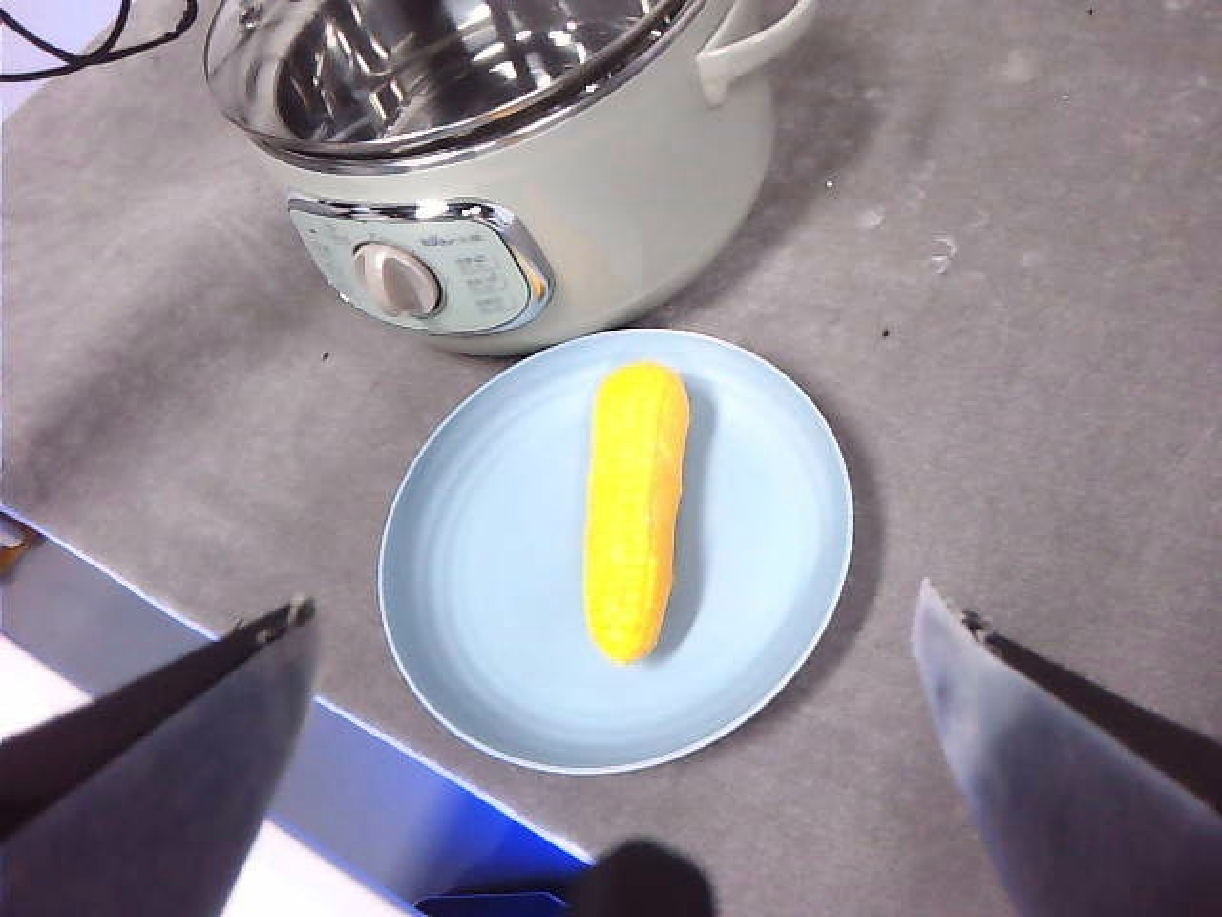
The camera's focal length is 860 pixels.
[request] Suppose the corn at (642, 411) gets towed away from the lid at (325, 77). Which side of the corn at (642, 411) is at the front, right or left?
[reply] right
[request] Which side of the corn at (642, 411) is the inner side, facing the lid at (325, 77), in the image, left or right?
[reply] left
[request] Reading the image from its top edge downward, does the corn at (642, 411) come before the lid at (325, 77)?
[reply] no
